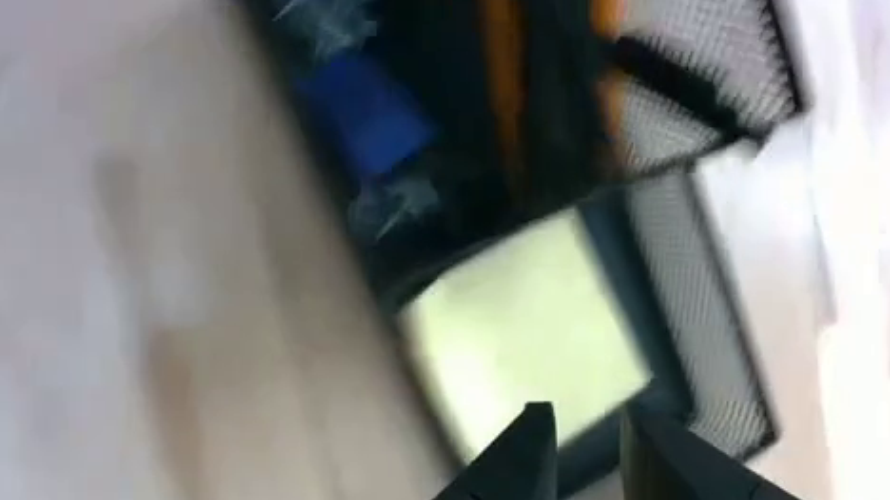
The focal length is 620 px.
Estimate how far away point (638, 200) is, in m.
0.247
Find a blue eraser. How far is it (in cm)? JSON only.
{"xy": [364, 107], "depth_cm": 19.5}
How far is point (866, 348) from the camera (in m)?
0.300
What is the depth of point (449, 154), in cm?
20.1
